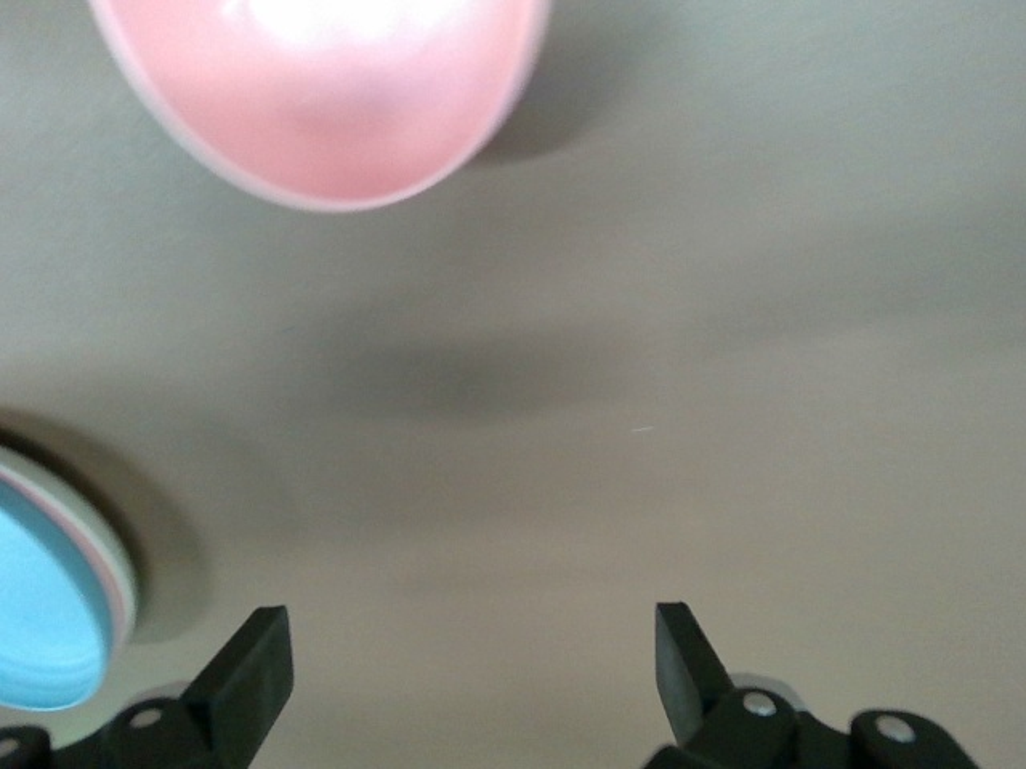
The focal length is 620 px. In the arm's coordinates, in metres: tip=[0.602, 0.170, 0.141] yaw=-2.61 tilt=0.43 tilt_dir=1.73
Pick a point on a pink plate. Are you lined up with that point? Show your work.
Pink plate: pixel (329, 104)
Where the gripper would land: (541, 362)
Offset right in the picture ~ -0.081 m
Offset up in the picture ~ 0.111 m
Picture right, in the arm's axes = (cos(yaw), sin(yaw)) = (cos(-2.61), sin(-2.61)) = (-0.862, -0.507)
Picture up, in the arm's axes = (-sin(yaw), cos(yaw)) = (0.507, -0.862)
Move = offset right * picture right + offset up * picture up = -0.081 * (-0.862, -0.507) + 0.111 * (0.507, -0.862) = (0.126, -0.055) m
Target = tip + move = (0.602, 0.170) + (0.126, -0.055) = (0.728, 0.115) m
Length of the move = sqrt(0.126**2 + (-0.055)**2) = 0.137 m
Lined up (within 0.02 m)? 0.137 >= 0.02, so no
